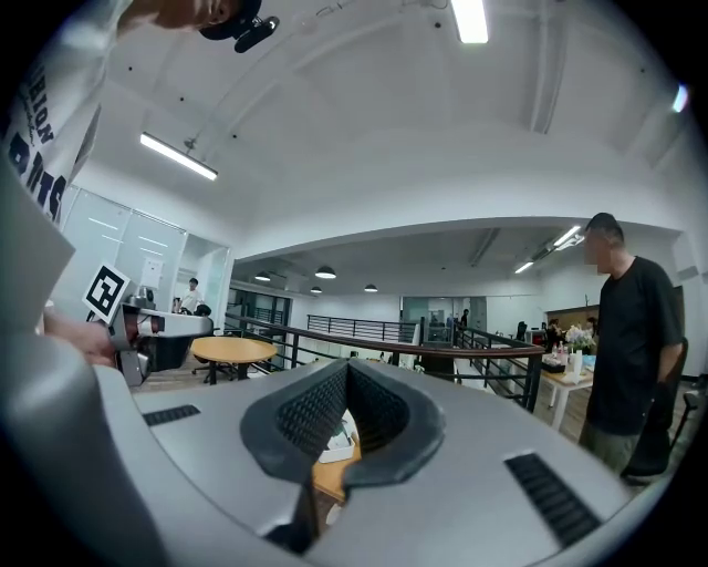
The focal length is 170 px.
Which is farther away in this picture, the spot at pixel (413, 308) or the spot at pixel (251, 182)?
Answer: spot at pixel (413, 308)
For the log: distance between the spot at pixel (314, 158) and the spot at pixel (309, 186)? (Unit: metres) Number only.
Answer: 0.60
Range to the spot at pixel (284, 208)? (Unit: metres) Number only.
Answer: 2.79
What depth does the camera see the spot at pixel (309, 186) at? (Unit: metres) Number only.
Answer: 2.59
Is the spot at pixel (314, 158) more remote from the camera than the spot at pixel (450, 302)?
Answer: no
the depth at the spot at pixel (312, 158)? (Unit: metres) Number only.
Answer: 2.61
